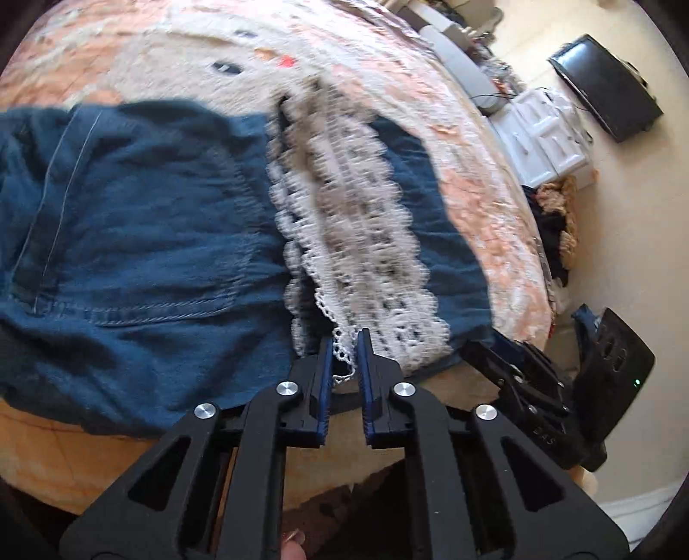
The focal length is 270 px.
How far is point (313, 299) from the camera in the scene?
12.2 centimetres

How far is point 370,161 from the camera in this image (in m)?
0.172

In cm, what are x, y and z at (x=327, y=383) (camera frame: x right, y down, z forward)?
(-0.6, 3.6, 8.3)

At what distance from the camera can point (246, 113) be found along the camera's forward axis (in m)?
0.164

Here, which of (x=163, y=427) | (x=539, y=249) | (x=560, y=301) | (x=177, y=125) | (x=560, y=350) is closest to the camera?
(x=163, y=427)

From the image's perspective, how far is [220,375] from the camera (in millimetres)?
92

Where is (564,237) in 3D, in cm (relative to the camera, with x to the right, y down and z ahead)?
(98.5, -16.9, 87.5)

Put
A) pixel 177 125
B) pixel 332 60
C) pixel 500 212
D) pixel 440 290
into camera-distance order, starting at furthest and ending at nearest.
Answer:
pixel 500 212 > pixel 332 60 > pixel 440 290 > pixel 177 125

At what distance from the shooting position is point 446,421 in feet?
0.203

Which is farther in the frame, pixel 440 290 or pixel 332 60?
pixel 332 60

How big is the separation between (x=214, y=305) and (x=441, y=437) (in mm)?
94

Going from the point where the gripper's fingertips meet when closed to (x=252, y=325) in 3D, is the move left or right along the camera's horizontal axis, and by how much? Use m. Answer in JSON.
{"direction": "left", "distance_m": 0.038}

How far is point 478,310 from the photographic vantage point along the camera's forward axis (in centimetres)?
18.9

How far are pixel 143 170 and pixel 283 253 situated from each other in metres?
0.085

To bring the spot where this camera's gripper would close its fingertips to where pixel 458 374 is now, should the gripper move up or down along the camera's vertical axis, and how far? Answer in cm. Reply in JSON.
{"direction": "down", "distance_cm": 4.6}

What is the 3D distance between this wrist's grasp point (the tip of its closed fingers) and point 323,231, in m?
0.059

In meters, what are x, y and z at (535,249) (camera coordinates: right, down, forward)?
(0.407, -0.055, 0.458)

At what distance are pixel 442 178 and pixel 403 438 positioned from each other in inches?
11.98

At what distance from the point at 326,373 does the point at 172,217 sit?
9.5 centimetres

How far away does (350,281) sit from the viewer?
5.38 inches

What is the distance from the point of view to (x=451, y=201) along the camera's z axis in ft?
0.939

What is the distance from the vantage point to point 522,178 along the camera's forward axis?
1.087m

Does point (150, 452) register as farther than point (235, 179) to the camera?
No

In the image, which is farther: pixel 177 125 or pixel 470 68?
pixel 470 68

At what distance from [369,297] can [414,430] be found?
8.6 centimetres

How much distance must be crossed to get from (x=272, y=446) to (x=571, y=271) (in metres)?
1.685

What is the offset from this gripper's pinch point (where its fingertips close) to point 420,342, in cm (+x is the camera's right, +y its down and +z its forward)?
(4.5, 0.4, 1.6)
